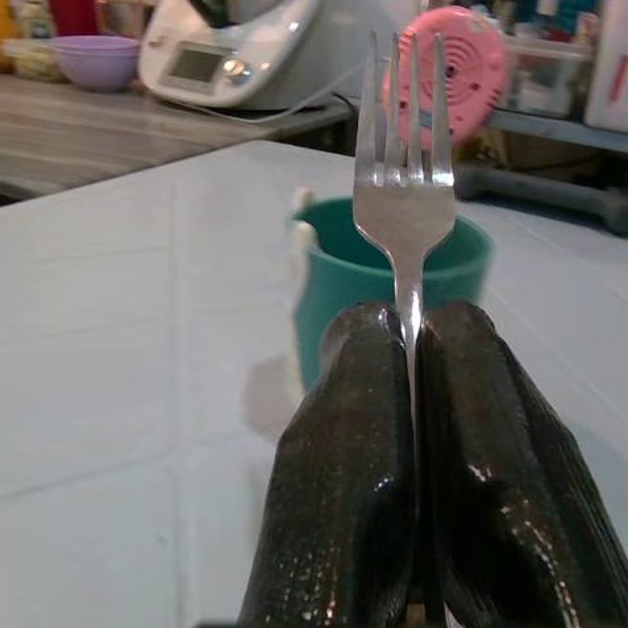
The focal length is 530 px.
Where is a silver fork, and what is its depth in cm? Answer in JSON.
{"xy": [403, 203], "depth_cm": 12.2}
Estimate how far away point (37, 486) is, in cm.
19.1
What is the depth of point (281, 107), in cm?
85.8
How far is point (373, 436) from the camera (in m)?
0.06
